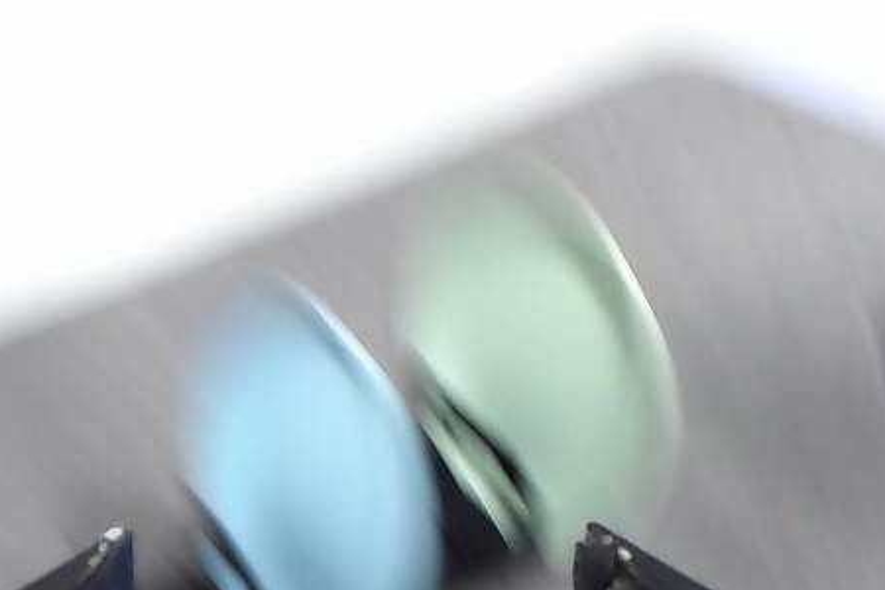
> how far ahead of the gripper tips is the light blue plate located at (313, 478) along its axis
12.4 in ahead.
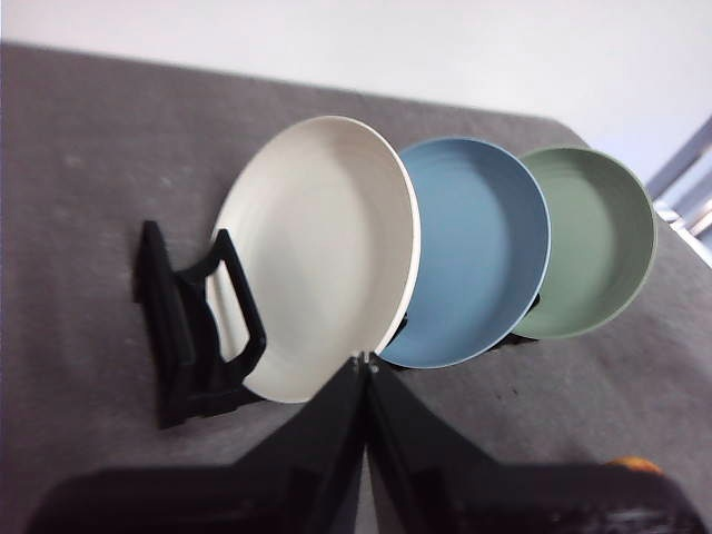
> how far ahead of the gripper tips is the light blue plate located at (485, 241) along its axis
11.3 in ahead.
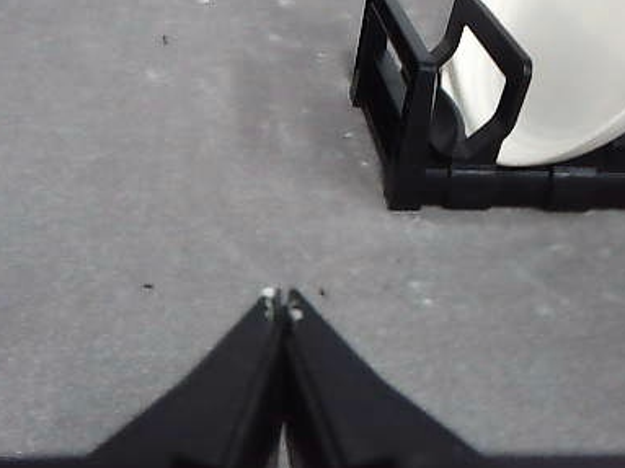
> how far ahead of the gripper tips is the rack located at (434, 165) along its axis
8.9 in ahead.
